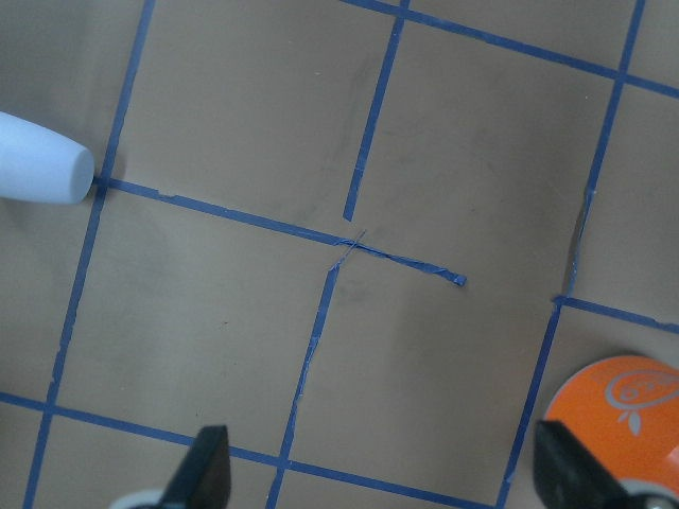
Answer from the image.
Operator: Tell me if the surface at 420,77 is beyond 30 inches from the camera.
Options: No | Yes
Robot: No
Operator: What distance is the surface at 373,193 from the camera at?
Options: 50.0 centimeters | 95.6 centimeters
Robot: 50.0 centimeters
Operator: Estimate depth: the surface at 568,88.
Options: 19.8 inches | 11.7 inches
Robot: 19.8 inches
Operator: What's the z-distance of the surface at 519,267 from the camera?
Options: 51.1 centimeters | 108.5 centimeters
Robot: 51.1 centimeters
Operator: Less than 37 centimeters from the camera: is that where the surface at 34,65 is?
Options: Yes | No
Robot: No
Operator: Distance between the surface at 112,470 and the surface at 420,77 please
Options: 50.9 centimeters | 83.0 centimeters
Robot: 50.9 centimeters
